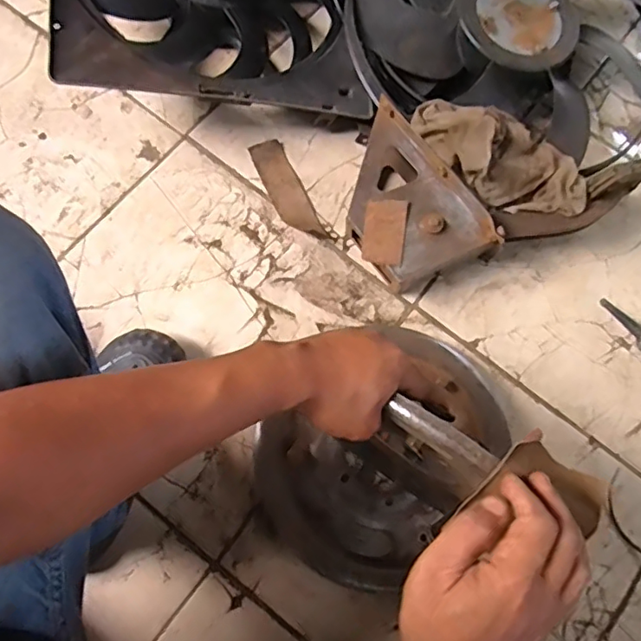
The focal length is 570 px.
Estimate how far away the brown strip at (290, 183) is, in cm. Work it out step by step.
Endpoints: (265, 141), (317, 237)
Physical size ≈ 15.7 cm
Size in pixels = √((317 − 265)² + (237 − 141)²) = 109 px
Depth = focal length × physical size ÷ size in pixels = 570 × 15.7 ÷ 109 = 82.1 cm
